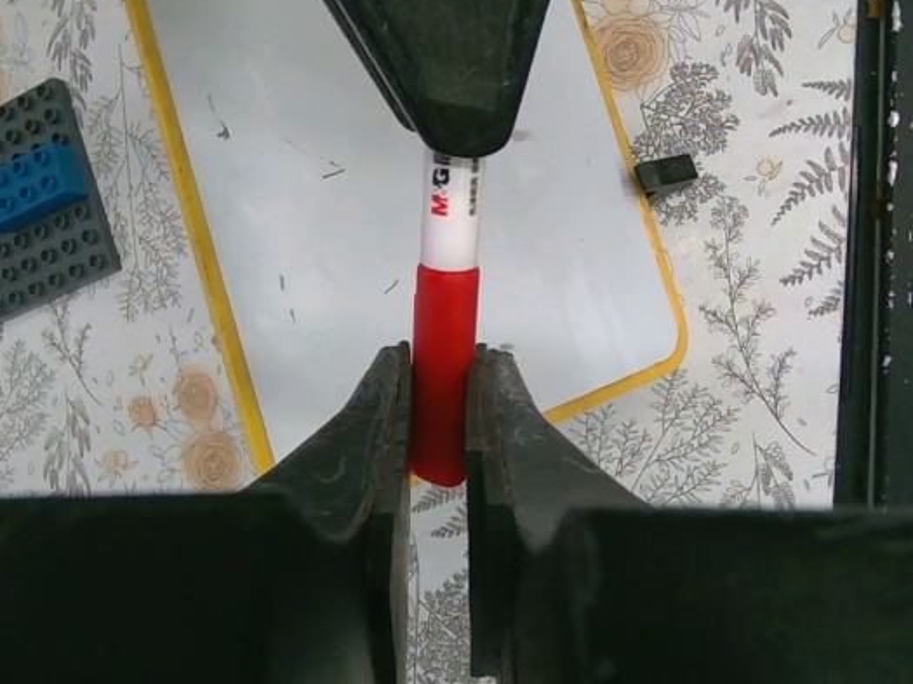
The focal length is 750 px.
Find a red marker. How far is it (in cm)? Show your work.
Pixel: (446, 296)
Edges: (415, 317), (476, 321)
Apparent size = √((476 − 415)² + (321 − 317)²) = 61 px
True size ≈ 1.0 cm
Distance = focal length × true size / apparent size = 750 × 1.0 / 61 = 12.3 cm
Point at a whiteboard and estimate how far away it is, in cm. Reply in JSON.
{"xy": [303, 154], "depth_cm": 25.9}
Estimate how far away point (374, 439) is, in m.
0.095
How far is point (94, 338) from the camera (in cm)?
46.0
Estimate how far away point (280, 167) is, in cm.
25.3
